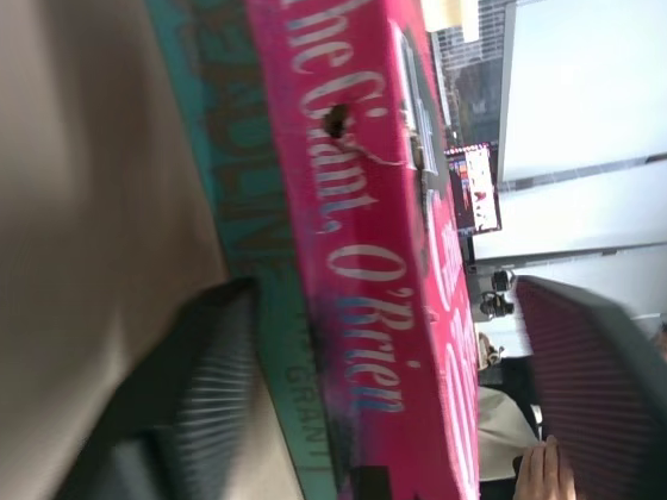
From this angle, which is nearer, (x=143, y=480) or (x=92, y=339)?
(x=143, y=480)

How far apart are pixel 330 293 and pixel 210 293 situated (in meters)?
0.03

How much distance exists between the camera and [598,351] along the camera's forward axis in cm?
7.5

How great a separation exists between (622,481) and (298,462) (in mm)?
100

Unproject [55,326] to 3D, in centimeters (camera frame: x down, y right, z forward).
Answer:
(1.4, -5.1, 8.7)

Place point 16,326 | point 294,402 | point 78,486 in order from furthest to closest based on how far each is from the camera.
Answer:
point 294,402 → point 16,326 → point 78,486

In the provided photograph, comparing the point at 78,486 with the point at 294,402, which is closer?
the point at 78,486

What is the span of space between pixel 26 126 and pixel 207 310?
4.8 cm

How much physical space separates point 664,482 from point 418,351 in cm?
4.4

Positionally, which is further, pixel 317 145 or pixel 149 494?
pixel 317 145

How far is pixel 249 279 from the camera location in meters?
0.10

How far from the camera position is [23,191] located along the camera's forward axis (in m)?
0.09

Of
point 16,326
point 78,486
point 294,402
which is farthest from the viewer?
point 294,402

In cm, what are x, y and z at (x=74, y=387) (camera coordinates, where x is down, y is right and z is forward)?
(2.6, -4.9, 8.8)

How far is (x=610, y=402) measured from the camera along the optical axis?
72mm

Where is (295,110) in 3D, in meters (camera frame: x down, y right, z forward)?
(-0.026, -0.007, 0.086)

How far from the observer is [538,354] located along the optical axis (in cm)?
9.4

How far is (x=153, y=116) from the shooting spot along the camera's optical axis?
115 millimetres

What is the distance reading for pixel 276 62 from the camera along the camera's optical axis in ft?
0.28

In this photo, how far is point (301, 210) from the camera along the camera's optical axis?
3.63 inches

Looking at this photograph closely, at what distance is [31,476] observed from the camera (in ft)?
0.26

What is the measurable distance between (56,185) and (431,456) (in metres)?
0.10
